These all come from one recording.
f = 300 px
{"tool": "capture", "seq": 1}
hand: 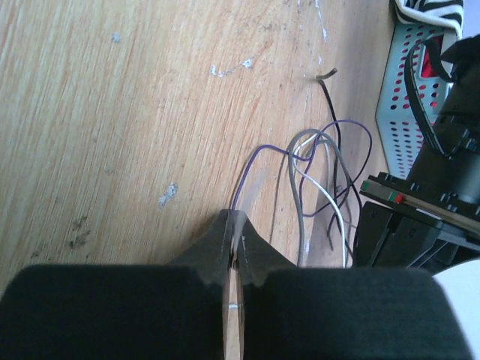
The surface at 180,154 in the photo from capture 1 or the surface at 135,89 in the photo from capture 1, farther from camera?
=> The surface at 180,154 in the photo from capture 1 is further away.
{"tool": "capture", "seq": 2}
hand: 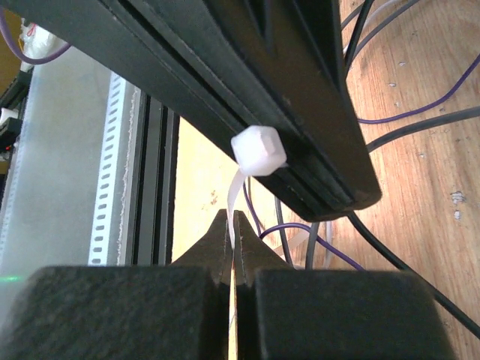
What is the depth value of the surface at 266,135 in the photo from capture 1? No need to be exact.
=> It's about 0.19 meters away.
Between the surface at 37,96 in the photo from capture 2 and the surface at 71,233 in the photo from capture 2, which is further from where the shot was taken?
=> The farther one is the surface at 37,96 in the photo from capture 2.
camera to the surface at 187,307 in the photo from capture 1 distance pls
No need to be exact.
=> Around 0.04 meters.
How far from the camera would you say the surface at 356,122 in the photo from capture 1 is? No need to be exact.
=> 0.34 meters, roughly.
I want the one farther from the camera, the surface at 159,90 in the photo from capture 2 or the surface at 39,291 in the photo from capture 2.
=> The surface at 159,90 in the photo from capture 2 sits farther back.
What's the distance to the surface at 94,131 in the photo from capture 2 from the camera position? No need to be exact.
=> It's about 0.35 meters away.
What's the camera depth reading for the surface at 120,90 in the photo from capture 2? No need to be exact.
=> Somewhere near 0.33 meters.
